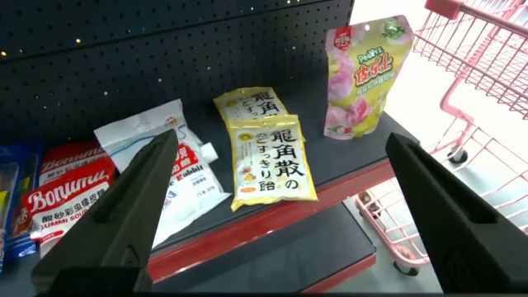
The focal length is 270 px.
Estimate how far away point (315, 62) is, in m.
0.64
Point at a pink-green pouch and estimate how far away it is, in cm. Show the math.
Position in the image: (362, 74)
Opposite edges: (367, 133), (369, 20)
Size in the image = √((369 - 367)² + (133 - 20)²) = 113 px
Physical size ≈ 19.9 cm
Depth = focal length × physical size / size in the image = 270 × 19.9 / 113 = 47.5 cm
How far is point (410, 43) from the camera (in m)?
0.45
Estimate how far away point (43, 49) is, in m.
0.41
